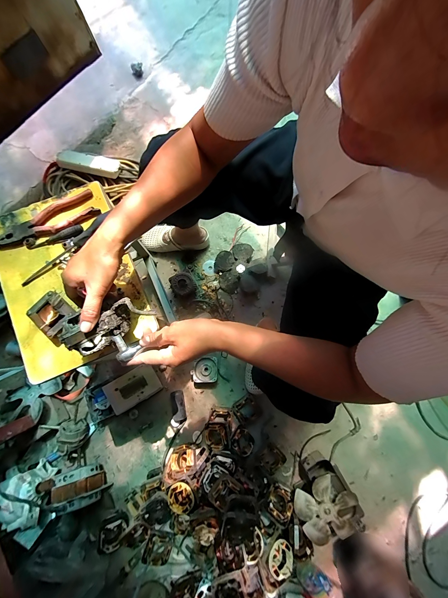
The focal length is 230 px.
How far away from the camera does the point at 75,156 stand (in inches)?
36.08

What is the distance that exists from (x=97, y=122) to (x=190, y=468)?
1.40 metres

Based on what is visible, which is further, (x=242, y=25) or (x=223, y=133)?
(x=223, y=133)

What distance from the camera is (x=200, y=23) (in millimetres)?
1101

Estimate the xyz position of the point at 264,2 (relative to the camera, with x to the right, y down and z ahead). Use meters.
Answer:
(0.032, -0.232, 0.183)

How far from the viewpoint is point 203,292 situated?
0.88 m

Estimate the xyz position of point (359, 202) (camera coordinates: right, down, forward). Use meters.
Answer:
(0.143, -0.103, 0.249)

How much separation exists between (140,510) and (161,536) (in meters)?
0.15

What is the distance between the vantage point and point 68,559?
2.204 feet

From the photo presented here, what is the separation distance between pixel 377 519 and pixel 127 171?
4.932 feet

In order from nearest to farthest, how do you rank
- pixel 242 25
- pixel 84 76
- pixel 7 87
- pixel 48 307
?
1. pixel 242 25
2. pixel 48 307
3. pixel 7 87
4. pixel 84 76

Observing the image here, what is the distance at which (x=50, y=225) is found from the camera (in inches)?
18.07

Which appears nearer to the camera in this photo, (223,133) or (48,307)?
(223,133)

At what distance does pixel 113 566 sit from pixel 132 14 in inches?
88.37

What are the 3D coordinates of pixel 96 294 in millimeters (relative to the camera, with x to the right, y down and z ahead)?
(-174, -6, 320)

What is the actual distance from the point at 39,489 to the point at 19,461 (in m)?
0.13

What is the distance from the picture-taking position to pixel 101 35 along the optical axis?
44.01 inches

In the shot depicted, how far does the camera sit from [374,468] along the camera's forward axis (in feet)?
2.50

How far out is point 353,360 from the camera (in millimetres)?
329

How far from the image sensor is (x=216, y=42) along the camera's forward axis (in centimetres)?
104.3

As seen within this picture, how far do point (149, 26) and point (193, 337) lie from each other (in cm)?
160.7

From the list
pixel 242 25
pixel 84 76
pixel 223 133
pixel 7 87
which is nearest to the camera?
pixel 242 25

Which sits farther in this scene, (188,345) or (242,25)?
(188,345)
